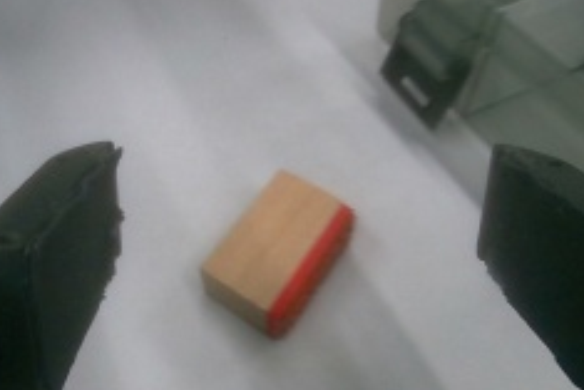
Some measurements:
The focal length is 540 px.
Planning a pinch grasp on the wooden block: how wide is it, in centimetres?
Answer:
2.5 centimetres.
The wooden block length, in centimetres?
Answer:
3.6 centimetres.
